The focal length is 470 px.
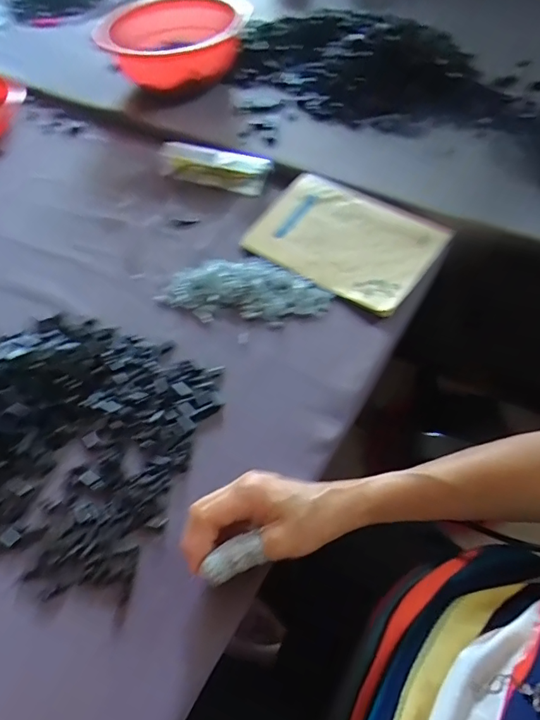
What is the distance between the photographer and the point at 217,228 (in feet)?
2.064

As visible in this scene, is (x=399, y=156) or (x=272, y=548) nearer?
(x=272, y=548)

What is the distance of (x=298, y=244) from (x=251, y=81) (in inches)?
16.49

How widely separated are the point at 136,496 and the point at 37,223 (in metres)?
0.456

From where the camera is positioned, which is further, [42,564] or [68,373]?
[68,373]

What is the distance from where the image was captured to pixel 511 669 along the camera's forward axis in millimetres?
300

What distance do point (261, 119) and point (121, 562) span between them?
666mm

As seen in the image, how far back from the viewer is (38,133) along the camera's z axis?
2.637 feet

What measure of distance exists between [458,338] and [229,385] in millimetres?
394

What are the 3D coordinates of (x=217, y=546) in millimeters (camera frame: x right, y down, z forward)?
(-37, 133, 336)

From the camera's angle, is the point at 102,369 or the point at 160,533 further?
the point at 102,369

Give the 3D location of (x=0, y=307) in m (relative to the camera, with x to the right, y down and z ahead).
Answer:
(-0.319, -0.062, 0.560)

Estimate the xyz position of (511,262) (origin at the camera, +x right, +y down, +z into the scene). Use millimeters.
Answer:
(279, -112, 546)

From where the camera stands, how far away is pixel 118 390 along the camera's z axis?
0.474 metres

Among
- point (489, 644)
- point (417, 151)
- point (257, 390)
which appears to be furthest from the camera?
point (417, 151)

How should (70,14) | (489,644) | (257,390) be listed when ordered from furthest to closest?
(70,14) → (257,390) → (489,644)

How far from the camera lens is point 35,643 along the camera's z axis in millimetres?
354

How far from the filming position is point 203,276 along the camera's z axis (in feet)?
1.804

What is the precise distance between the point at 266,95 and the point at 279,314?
47.5cm

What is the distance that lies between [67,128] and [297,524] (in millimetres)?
778

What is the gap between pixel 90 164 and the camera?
72.9 centimetres

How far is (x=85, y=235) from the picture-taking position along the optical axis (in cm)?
63.8

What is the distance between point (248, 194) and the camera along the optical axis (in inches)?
25.82
